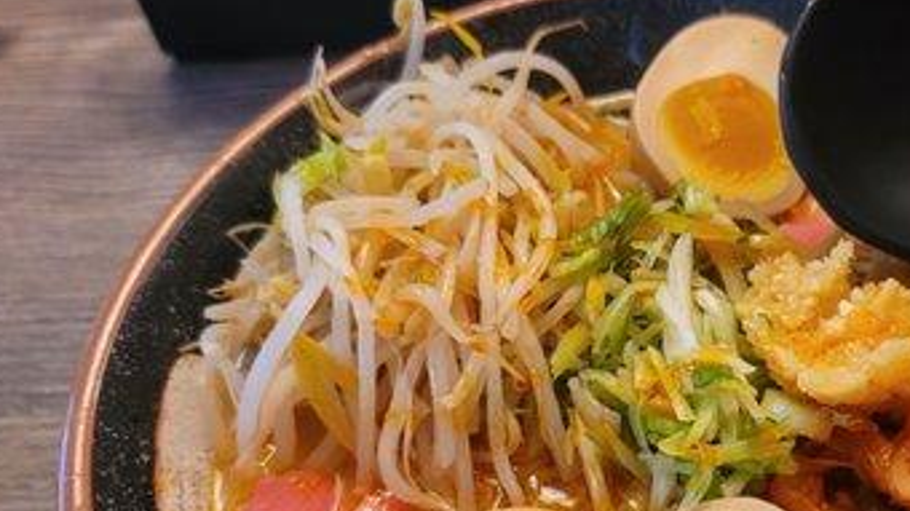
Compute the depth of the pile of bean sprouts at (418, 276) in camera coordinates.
Close to 0.304 meters.
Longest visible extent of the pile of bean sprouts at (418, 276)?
It measures roughly 0.083 meters.
